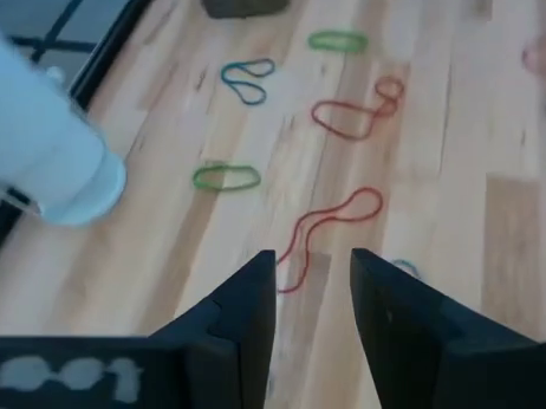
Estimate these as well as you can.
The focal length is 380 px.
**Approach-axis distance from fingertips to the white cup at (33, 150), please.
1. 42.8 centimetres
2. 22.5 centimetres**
2

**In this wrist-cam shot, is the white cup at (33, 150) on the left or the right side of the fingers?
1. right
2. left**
2

